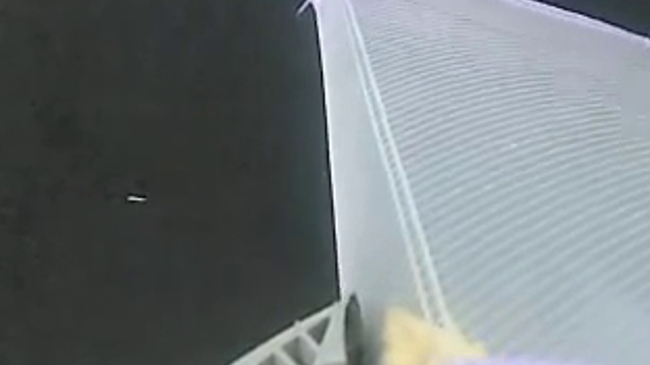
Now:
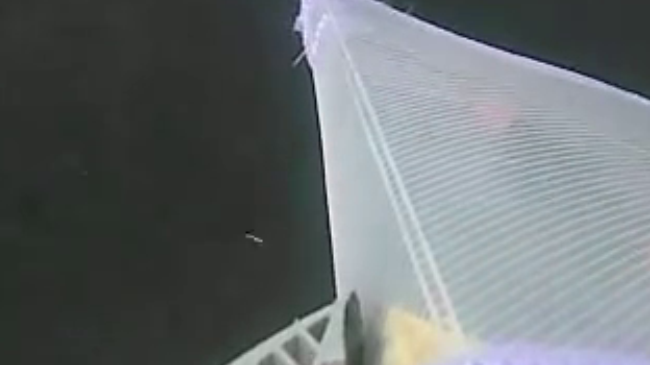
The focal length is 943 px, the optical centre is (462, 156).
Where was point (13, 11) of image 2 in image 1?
out of view
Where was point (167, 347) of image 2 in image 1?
[65, 324]
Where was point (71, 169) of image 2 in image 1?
out of view
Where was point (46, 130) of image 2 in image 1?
out of view
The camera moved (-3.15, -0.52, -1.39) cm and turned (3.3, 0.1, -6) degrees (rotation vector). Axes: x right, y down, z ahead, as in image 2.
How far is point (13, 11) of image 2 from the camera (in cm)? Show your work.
Same point in image 1: out of view, so can't triangulate
Estimated depth ≈ 28.4 cm
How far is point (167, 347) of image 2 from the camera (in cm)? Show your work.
Same point in image 1: (65, 324)
Lens distortion: small
Corrected for the turn = (65, 324) rotated by (-3.3, -0.1, 6) degrees = (40, 337)
Disparity in x = 40 - 167 = -127 px
Pixels from centre = 40 - 462 = -422 px
Depth = (focal length * move right - pixels from centre * move ahead) / disparity = (943 * (-3.15) - (-422) * (-1.39)) / (-127) = (-2970.45 - 586.58) / (-127) = -3557.03 / (-127) = 28.0 cm
